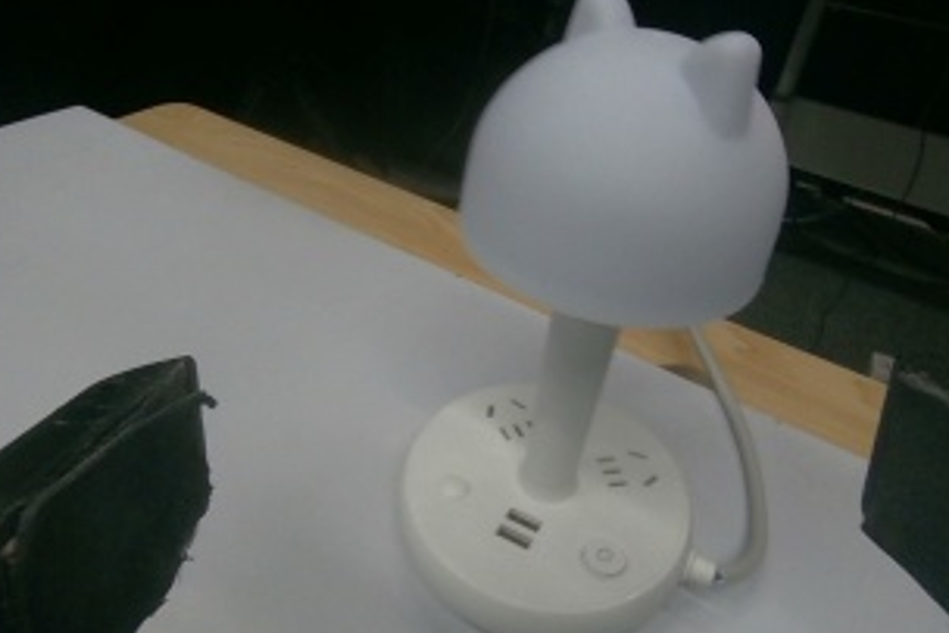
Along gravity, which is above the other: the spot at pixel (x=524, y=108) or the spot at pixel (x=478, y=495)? It's the spot at pixel (x=524, y=108).
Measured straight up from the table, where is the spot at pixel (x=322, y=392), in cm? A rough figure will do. It's 0 centimeters up.
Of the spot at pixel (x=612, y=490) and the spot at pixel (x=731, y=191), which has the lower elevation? The spot at pixel (x=612, y=490) is lower.
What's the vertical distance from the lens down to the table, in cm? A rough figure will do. The camera is at 24 centimeters.
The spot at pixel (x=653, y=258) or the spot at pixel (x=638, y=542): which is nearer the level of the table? It's the spot at pixel (x=638, y=542).
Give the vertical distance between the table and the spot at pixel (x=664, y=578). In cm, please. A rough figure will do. Its height is 3 centimeters.
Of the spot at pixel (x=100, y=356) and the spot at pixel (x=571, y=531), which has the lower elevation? The spot at pixel (x=100, y=356) is lower.
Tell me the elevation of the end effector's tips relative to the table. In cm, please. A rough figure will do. The drop is 17 centimeters.
